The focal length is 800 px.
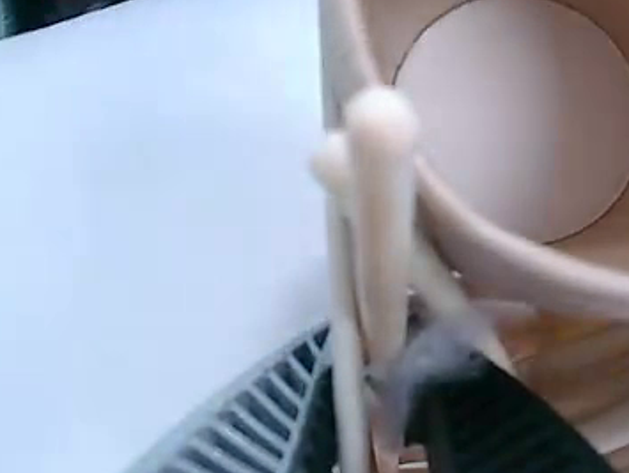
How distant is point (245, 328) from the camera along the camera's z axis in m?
0.351

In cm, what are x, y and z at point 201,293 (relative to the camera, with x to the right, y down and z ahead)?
(-4.9, 2.4, 35.8)

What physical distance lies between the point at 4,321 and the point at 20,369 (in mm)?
23

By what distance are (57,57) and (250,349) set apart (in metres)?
0.168

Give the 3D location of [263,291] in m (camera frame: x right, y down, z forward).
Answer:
(-0.022, 0.024, 0.352)

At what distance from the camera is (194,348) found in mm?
354

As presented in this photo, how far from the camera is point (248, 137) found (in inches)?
14.43

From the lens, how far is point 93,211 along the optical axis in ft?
1.229

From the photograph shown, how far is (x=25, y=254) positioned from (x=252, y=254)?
0.104m

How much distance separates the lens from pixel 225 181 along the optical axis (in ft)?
1.198

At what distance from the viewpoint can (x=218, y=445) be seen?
0.121 meters

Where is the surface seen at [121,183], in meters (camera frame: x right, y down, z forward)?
(-0.087, -0.024, 0.374)

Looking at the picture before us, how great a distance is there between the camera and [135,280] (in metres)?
0.365

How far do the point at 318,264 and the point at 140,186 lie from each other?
0.089m

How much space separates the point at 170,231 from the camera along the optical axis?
0.366m

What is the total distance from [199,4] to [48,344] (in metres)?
0.168

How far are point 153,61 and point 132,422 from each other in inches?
6.39

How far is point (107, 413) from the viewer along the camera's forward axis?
0.356m
